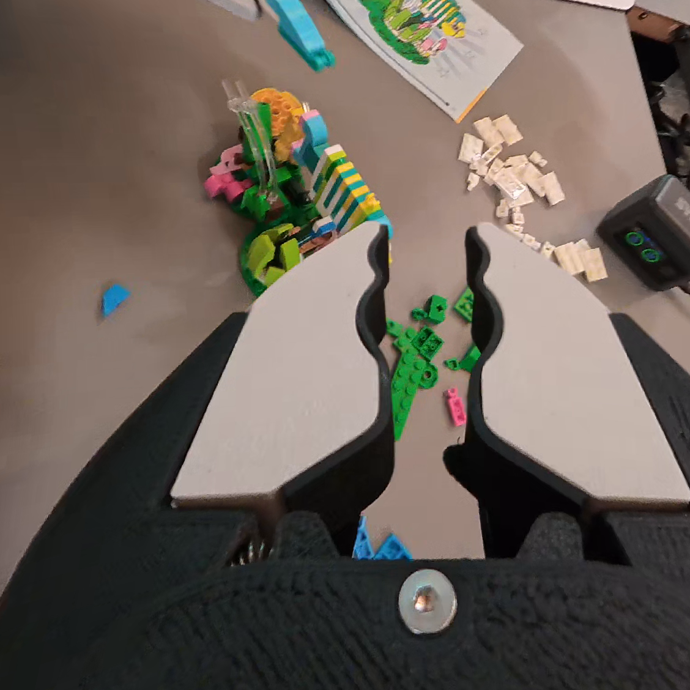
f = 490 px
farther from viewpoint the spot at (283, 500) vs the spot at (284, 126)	spot at (284, 126)
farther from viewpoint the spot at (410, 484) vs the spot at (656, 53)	spot at (656, 53)
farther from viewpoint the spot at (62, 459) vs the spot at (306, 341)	spot at (62, 459)
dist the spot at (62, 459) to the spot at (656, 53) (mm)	690
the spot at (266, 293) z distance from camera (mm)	104
